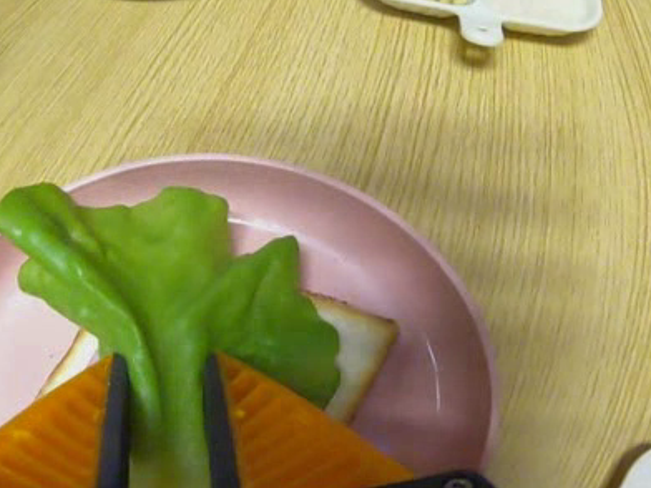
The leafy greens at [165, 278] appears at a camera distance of 16 centimeters.
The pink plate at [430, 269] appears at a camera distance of 18 centimeters.
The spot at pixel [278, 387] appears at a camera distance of 14 centimeters.
